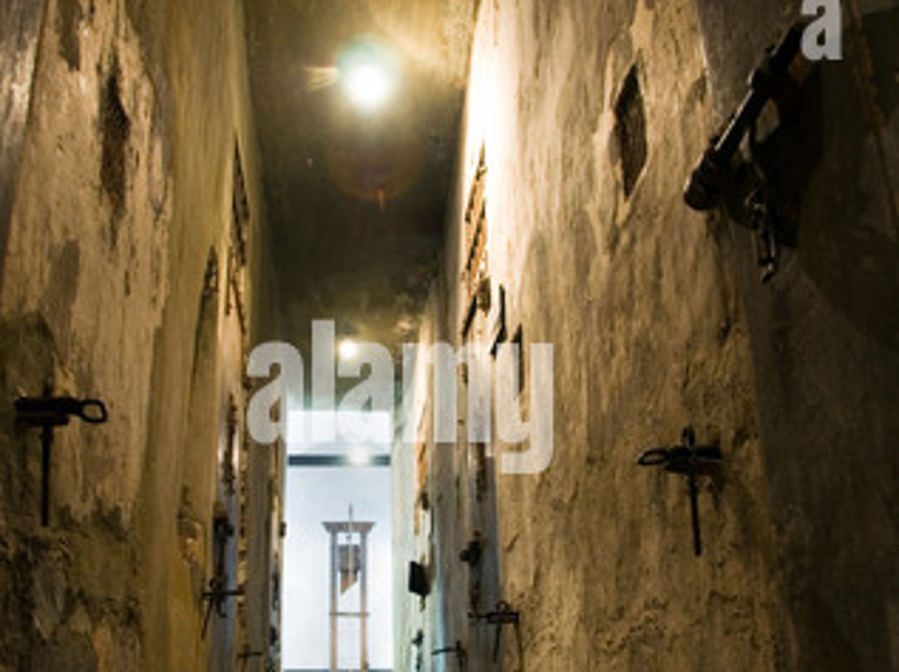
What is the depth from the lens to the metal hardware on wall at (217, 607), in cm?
471.5
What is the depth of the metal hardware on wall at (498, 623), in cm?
468.0
